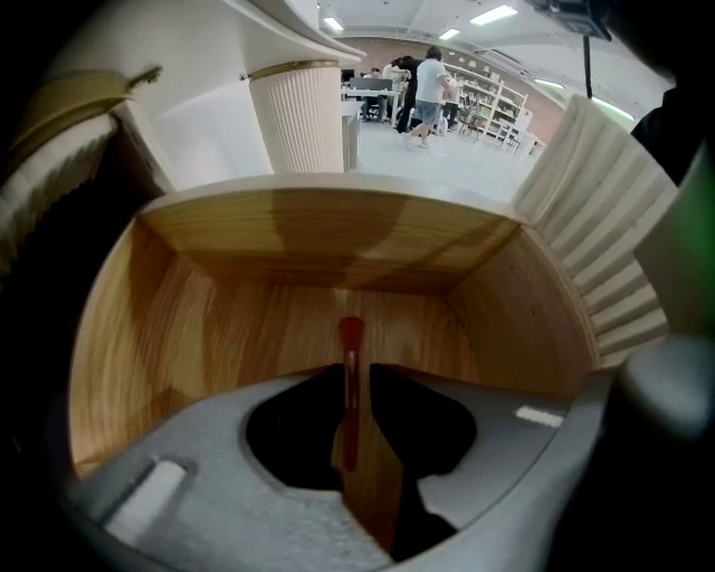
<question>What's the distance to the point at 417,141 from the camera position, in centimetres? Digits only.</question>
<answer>231.7</answer>
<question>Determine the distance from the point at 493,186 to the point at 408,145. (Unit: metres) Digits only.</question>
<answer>1.433</answer>
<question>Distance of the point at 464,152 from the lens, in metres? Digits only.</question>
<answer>2.286</answer>
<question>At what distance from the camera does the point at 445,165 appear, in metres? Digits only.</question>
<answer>1.941</answer>
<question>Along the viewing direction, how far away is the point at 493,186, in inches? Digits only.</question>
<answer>72.5</answer>
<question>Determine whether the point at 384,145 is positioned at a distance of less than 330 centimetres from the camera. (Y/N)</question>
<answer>Y</answer>
